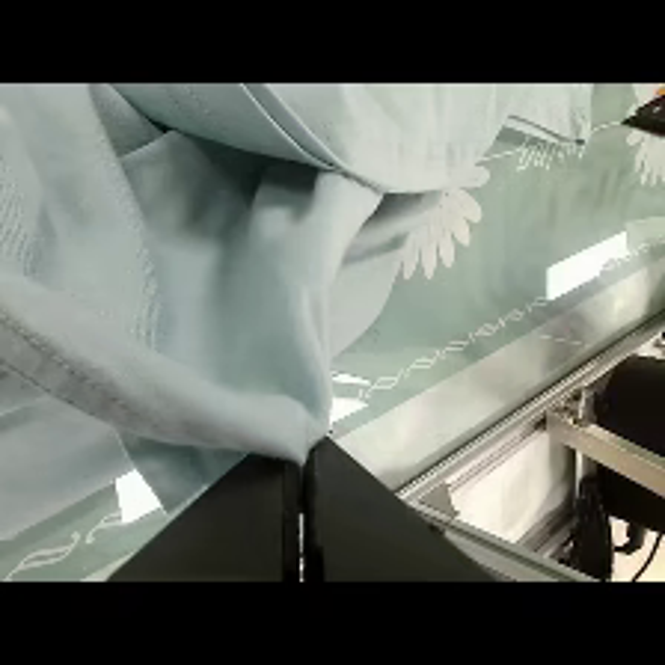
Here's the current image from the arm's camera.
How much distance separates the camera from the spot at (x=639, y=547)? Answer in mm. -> about 625 mm
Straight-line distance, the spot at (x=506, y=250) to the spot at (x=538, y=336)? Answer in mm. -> about 83 mm
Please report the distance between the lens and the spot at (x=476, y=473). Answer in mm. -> about 488 mm
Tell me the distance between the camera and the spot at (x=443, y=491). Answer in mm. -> about 465 mm
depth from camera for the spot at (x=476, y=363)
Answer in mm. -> about 474 mm
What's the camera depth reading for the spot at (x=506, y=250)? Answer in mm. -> about 476 mm
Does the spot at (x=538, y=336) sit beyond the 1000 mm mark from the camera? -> nope
